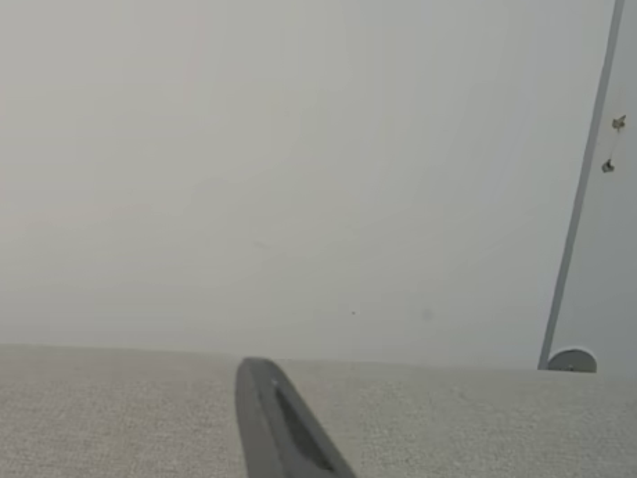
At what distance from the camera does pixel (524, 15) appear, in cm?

60.5 cm

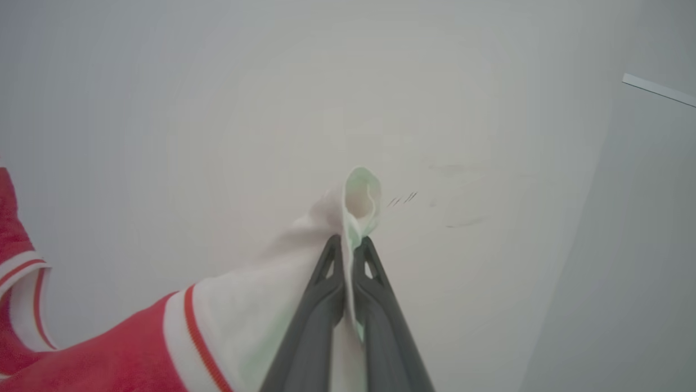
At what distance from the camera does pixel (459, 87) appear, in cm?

34.8 cm

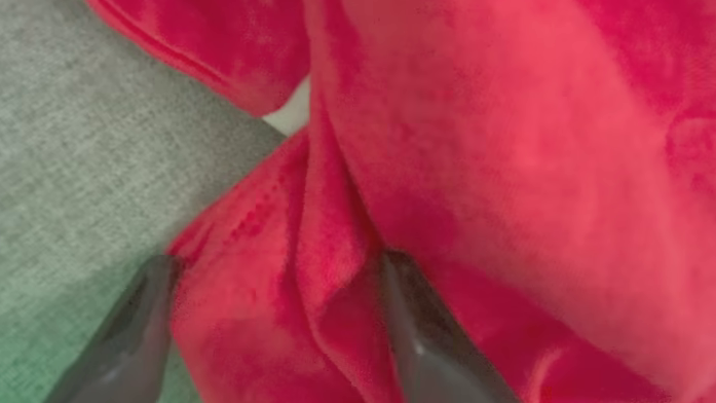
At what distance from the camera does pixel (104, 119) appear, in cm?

8.6 cm

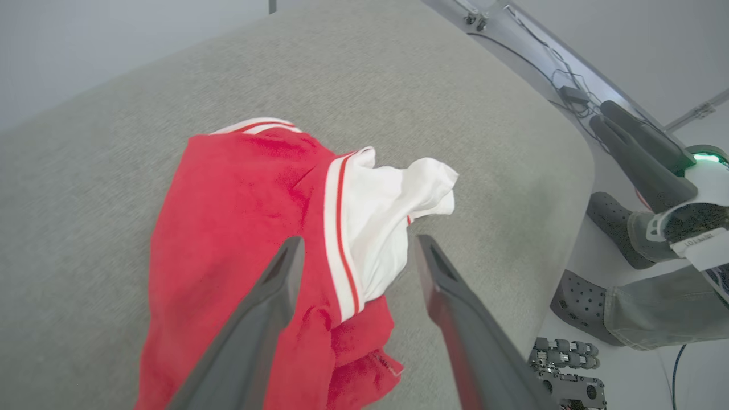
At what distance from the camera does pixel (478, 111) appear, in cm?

37.2 cm

